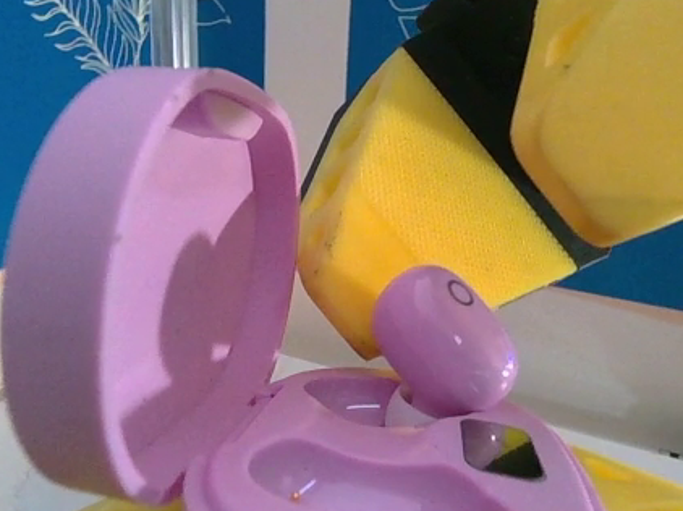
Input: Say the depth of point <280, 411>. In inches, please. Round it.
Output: 3 in, roughly.
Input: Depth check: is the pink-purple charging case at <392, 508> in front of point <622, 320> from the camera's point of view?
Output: yes
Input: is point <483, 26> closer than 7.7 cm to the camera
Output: no
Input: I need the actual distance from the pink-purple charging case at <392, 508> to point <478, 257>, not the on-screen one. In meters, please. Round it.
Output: It comes to 0.06 m.
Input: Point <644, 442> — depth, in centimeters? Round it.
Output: Somewhere near 69 cm.
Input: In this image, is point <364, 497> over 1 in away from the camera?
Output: yes
